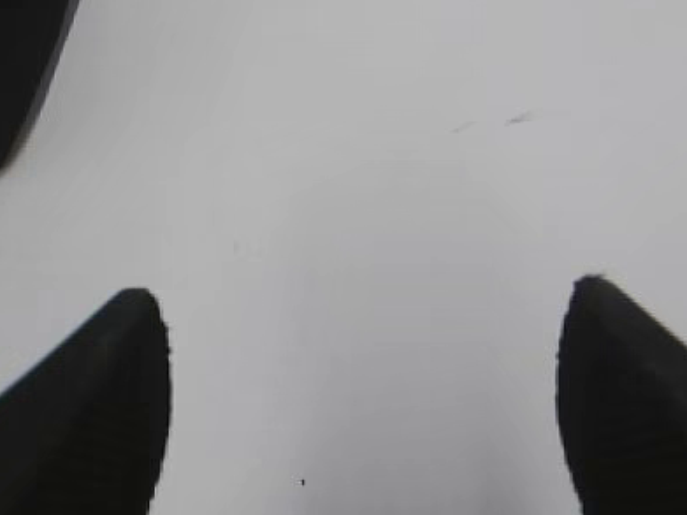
Question: What is the depth value of the point at 74,445 in m? Round it. Return JSON.
Answer: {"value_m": 0.09}

Question: How far does the camera sit from the point at 438,382 in m? Round it. Return JSON.
Answer: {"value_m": 0.34}

Question: Please report the distance between the lens and the point at 419,262. In m, please. Round it. Return JSON.
Answer: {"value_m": 0.37}

Question: Which one is less deep in the scene, the point at 71,399 or the point at 455,362? Return JSON.
Answer: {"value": "point at 71,399"}

Question: Estimate how far from the lens the point at 559,213 is. In m, please. Round it. Return JSON.
Answer: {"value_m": 0.38}

Question: The point at 438,382 to the point at 71,399, how far in m? Round it. Return JSON.
Answer: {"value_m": 0.27}

Question: I want to know how far the point at 325,322 is from the camera. In m, please. Round it. Return JSON.
Answer: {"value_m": 0.36}

Question: Could you work out the distance between the point at 325,322 and the point at 74,445 in m? Round it. Return JSON.
Answer: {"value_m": 0.27}

